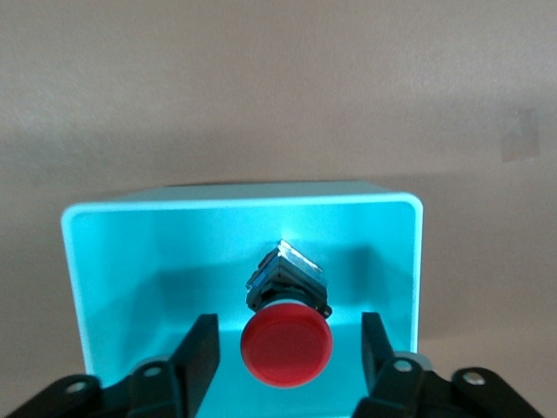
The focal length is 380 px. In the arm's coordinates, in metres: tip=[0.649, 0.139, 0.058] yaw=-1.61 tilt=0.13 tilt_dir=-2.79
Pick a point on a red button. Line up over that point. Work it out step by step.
Red button: pixel (286, 345)
Spot straight below the gripper: (290, 331)
Gap right in the picture ≈ -0.002 m
Gap up in the picture ≈ 0.005 m (measured in the arm's xy plane; from this camera angle, the point appears below the landing spot)
Picture right, in the arm's axes = (cos(yaw), sin(yaw)) = (cos(-1.61), sin(-1.61)) = (-0.039, -0.999)
Picture up, in the arm's axes = (-sin(yaw), cos(yaw)) = (0.999, -0.039)
Move = gap right × picture right + gap up × picture up = -0.002 × (-0.039, -0.999) + 0.005 × (0.999, -0.039) = (0.005, 0.002) m
New position = tip + move = (0.649, 0.139) + (0.005, 0.002) = (0.654, 0.141) m
Distance to move = √(0.005² + 0.002²) = 0.005 m
Lined up before the move (within 0.02 m)? 0.005 < 0.02, so yes
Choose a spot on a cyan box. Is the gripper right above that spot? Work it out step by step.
Cyan box: pixel (244, 202)
Spot straight below the gripper: (290, 331)
Gap right in the picture ≈ -0.016 m
Gap up in the picture ≈ 0.059 m
Picture right, in the arm's axes = (cos(yaw), sin(yaw)) = (cos(-1.61), sin(-1.61)) = (-0.039, -0.999)
Picture up, in the arm's axes = (-sin(yaw), cos(yaw)) = (0.999, -0.039)
Move = gap right × picture right + gap up × picture up = -0.016 × (-0.039, -0.999) + 0.059 × (0.999, -0.039) = (0.060, 0.014) m
New position = tip + move = (0.649, 0.139) + (0.060, 0.014) = (0.709, 0.153) m
Distance to move = √(0.060² + 0.014²) = 0.062 m
Lined up (within 0.02 m)? 0.062 ≥ 0.02, so no
